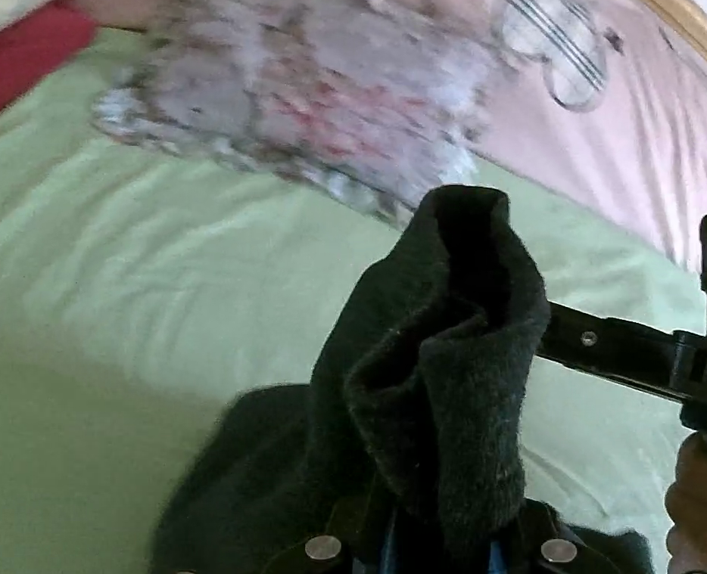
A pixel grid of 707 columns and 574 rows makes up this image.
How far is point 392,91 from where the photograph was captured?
48.7 centimetres

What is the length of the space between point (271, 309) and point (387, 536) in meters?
0.290

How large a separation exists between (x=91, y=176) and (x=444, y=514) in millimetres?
420

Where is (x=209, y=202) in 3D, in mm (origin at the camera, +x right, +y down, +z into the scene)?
(-136, -80, 418)

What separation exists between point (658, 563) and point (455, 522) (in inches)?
13.65

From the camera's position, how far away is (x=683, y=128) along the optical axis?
24.67 inches

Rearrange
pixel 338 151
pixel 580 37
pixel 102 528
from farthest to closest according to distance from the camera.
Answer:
1. pixel 580 37
2. pixel 338 151
3. pixel 102 528

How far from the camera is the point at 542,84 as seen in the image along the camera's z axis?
1.863 feet

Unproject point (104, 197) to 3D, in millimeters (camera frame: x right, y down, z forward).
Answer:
(-222, -83, 367)

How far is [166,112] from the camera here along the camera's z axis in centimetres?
46.2

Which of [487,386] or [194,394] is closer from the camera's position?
[487,386]

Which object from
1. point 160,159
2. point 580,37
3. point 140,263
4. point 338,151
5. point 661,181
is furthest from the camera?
point 661,181

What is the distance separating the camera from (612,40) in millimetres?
575

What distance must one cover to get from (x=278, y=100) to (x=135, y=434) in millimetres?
355

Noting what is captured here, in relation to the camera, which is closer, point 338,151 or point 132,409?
point 132,409

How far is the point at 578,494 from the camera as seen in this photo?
1.044 feet

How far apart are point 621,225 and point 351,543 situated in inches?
30.77

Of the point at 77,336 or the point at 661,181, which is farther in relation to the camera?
the point at 661,181

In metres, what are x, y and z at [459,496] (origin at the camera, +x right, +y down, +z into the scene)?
(0.020, 0.042, 0.085)

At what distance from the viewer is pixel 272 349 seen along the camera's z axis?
0.338 metres

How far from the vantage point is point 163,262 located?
350 mm

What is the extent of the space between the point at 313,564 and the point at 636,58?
2.647ft

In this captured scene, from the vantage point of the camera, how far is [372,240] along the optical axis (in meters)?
0.477
